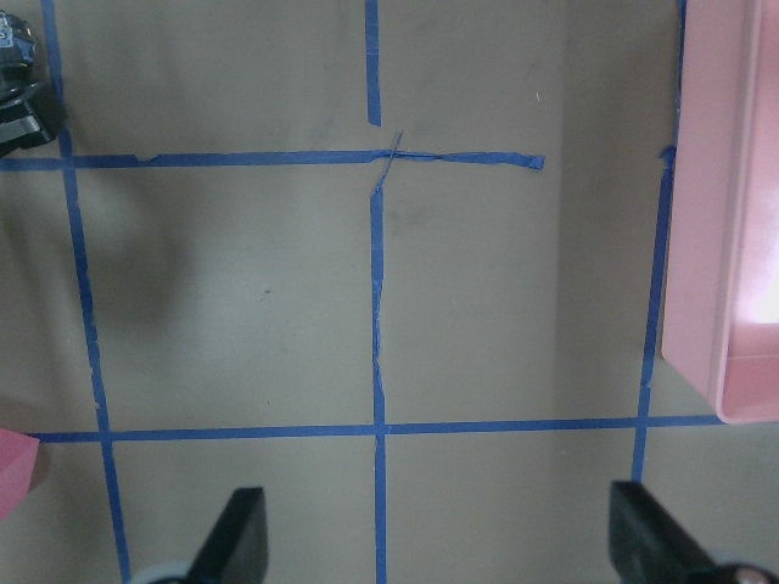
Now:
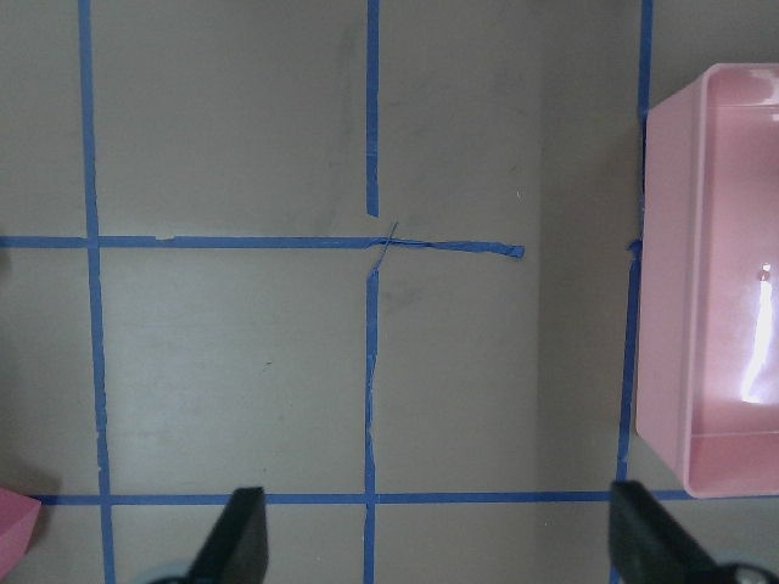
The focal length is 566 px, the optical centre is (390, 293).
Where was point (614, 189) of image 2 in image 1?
[646, 87]
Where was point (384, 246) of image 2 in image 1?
[388, 159]
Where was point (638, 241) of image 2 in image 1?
[671, 148]
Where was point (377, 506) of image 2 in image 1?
[388, 437]
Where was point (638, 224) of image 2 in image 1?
[672, 128]
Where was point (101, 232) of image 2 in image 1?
[76, 152]
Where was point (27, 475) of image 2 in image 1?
[22, 413]
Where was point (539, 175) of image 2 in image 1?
[562, 74]
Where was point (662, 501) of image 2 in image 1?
[687, 427]
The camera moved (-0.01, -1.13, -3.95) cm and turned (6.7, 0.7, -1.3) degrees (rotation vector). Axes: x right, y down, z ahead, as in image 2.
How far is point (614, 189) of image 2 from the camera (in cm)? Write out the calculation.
Same point in image 1: (646, 87)
Lens distortion: small
Without the rotation = (646, 87) rotated by (-6.7, -0.7, 1.3) degrees = (633, 166)
Shift in y = 166 - 189 = -23 px
Pixels from centre = 166 - 293 = -127 px
Depth = (focal length * move down - pixels from centre * move ahead) / shift = (566 * (-1.13) - (-127) * (-3.95)) / (-23) = (-639.58 - 501.65) / (-23) = -1141.23 / (-23) = 49.6 cm
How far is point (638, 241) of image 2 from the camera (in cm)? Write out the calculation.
Same point in image 1: (671, 148)
Lens distortion: small
Without the rotation = (671, 148) rotated by (-6.7, -0.7, 1.3) degrees = (659, 224)
Shift in x = 659 - 638 = 21 px
Pixels from centre = 659 - 390 = 269 px
Depth = (focal length * move right - pixels from centre * move ahead) / shift = (566 * (-0.01) - 269 * (-3.95)) / 21 = (-5.66 - (-1062.55)) / 21 = 1056.89 / 21 = 50.3 cm
